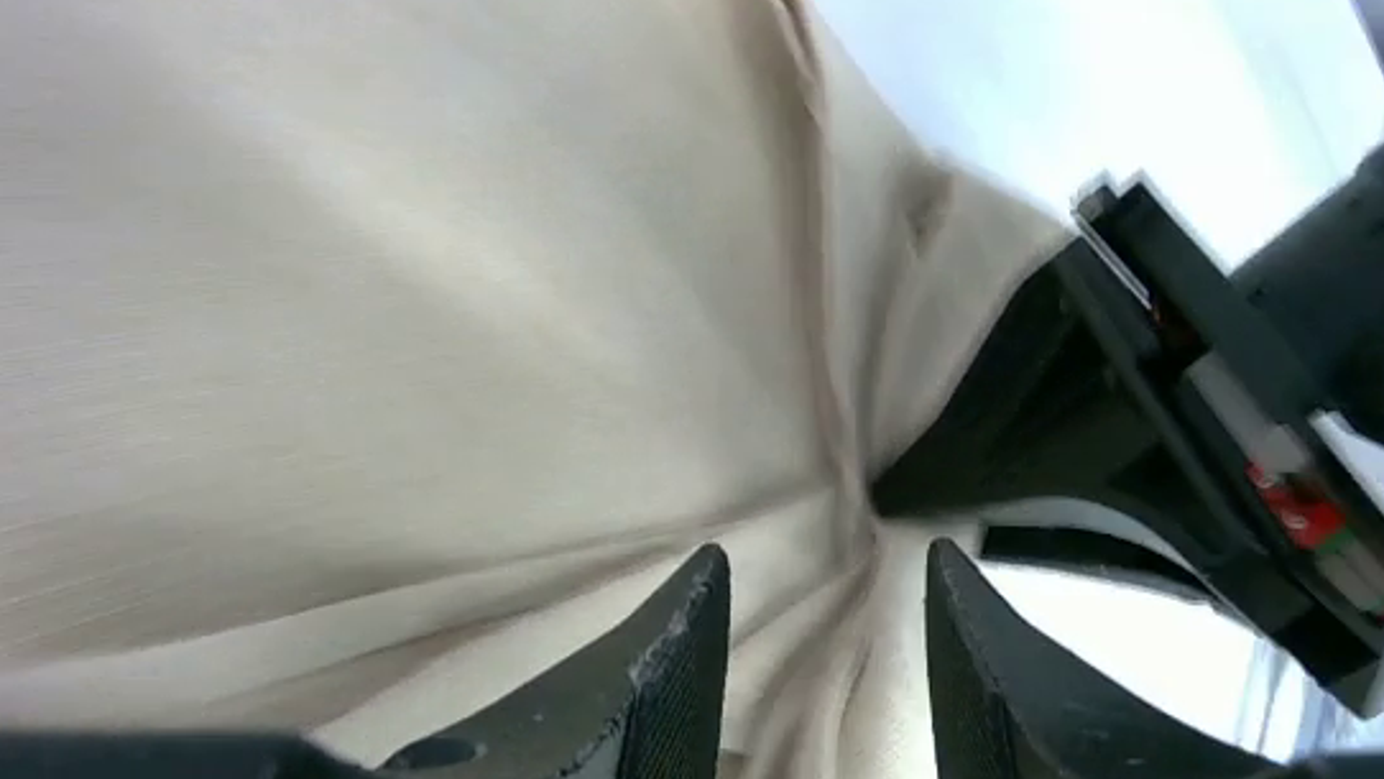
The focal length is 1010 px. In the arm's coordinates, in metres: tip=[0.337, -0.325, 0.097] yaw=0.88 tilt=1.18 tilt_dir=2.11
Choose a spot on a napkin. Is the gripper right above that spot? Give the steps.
Napkin: at (381, 279)
Where the gripper would land: (575, 579)
Gap right in the image ≈ -0.045 m
Gap up in the image ≈ 0.056 m
Image right, in the arm's axes = (cos(yaw), sin(yaw)) = (cos(0.88), sin(0.88)) = (0.637, 0.771)
Image up, in the arm's axes = (-sin(yaw), cos(yaw)) = (-0.771, 0.637)
Move = gap right × image right + gap up × image up = -0.045 × (0.637, 0.771) + 0.056 × (-0.771, 0.637) = (-0.072, 0.001) m
New position = tip + move = (0.337, -0.325) + (-0.072, 0.001) = (0.265, -0.324) m
Length of the move = √((-0.072)² + 0.001²) = 0.072 m
Lined up (within 0.02 m)? 0.072 ≥ 0.02, so no
